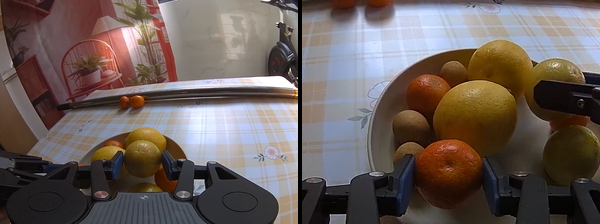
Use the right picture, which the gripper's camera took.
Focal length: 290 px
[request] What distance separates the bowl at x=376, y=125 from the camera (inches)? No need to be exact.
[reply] 8
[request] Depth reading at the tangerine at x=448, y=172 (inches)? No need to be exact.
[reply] 5
